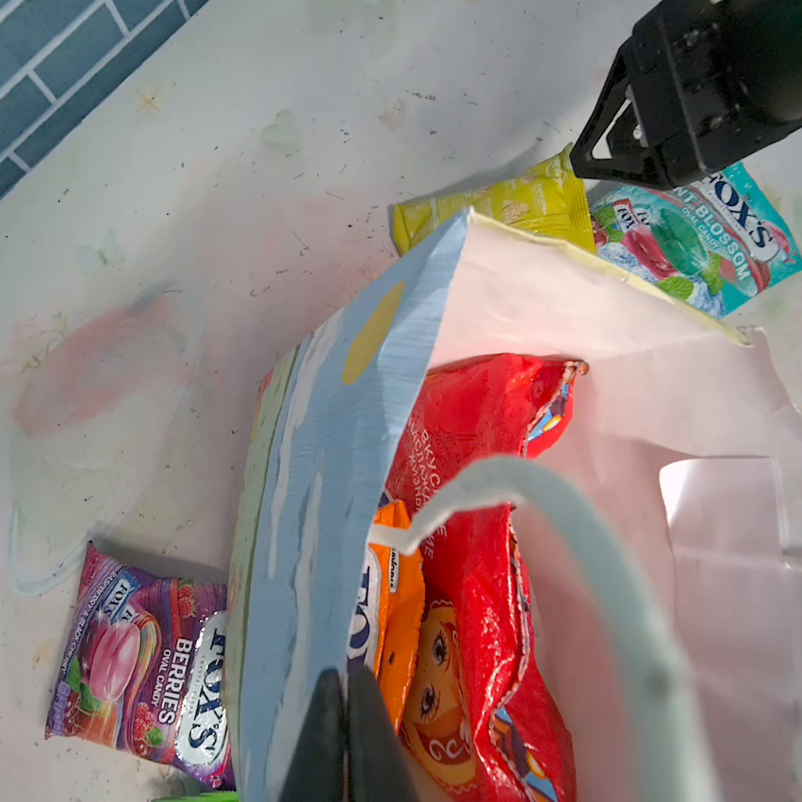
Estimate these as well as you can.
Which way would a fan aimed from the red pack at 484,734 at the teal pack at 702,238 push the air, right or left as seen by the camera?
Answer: right
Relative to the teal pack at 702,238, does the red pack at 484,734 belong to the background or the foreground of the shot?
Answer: the foreground
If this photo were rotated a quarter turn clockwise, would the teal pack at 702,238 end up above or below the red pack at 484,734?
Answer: below
